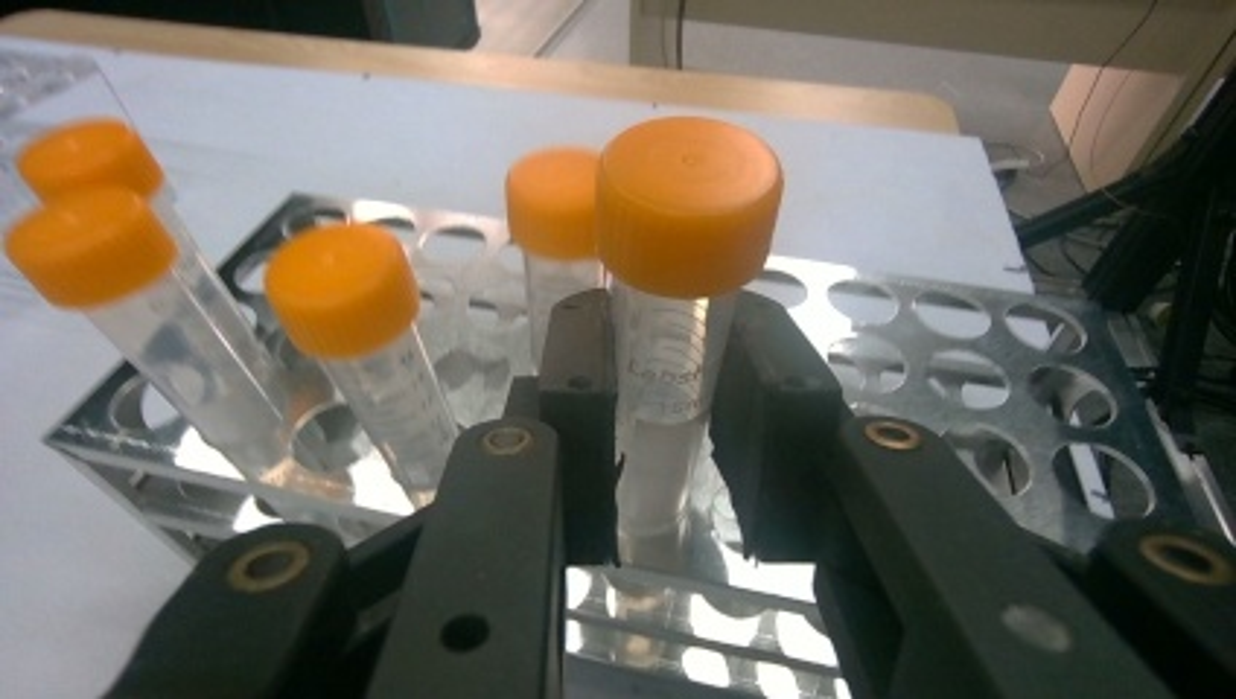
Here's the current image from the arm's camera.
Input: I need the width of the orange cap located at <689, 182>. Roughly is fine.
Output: I'd estimate 17 millimeters.
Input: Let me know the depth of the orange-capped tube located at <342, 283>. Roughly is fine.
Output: Close to 92 millimeters.
